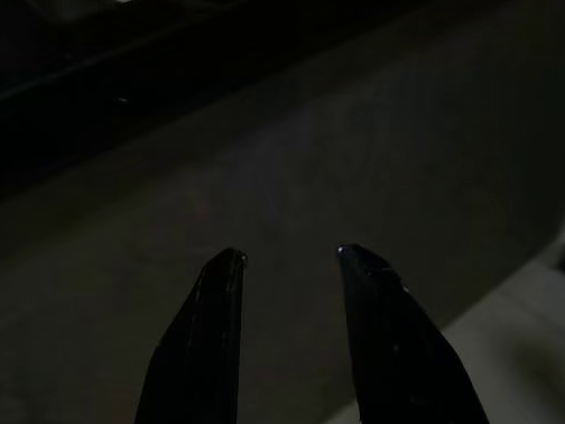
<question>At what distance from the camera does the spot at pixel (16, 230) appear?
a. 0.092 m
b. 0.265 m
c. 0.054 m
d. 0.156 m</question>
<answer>b. 0.265 m</answer>
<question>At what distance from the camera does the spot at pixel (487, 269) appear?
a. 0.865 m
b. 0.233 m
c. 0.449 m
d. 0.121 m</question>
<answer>a. 0.865 m</answer>
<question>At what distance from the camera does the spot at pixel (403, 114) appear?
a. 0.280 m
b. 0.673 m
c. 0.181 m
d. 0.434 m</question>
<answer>d. 0.434 m</answer>
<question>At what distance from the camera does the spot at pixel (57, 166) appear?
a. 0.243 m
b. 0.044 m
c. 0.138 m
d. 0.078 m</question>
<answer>a. 0.243 m</answer>
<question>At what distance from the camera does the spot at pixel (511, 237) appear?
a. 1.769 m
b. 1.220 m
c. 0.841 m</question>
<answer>c. 0.841 m</answer>
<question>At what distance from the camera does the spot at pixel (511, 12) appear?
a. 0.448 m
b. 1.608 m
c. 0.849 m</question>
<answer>a. 0.448 m</answer>
